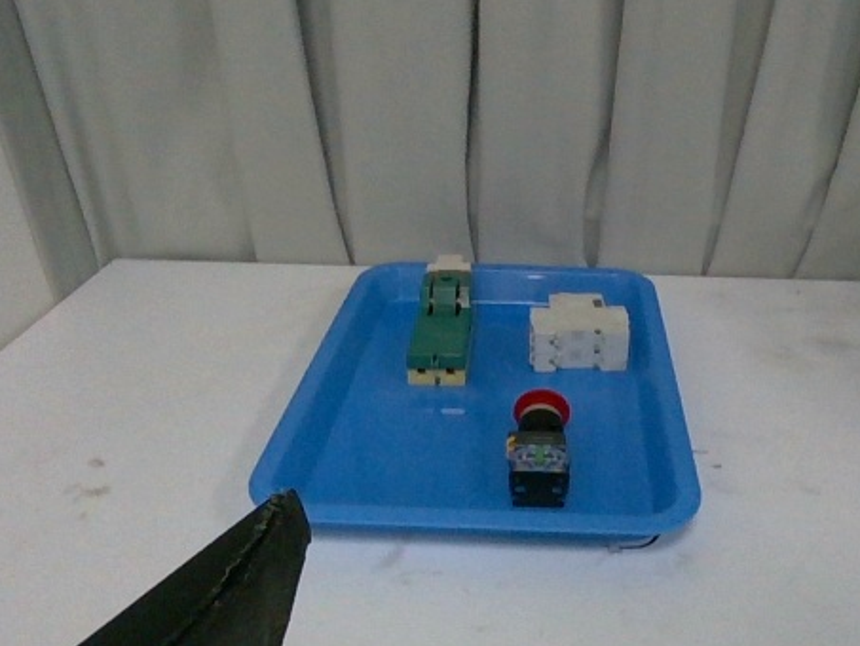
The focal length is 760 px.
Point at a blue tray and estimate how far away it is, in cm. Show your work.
Location: (380, 443)
Edge pixels: (296, 389), (681, 412)
Apparent size = sqrt((681 - 296)**2 + (412 - 389)**2) = 386 px
Actual size ~ 26.2 cm
Depth = focal length * actual size / apparent size = 760 * 26.2 / 386 = 51.6 cm
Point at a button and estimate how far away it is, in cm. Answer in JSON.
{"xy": [540, 439], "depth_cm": 47.0}
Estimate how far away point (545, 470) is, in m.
0.451
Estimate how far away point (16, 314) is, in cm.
64.1
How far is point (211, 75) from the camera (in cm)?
65.0
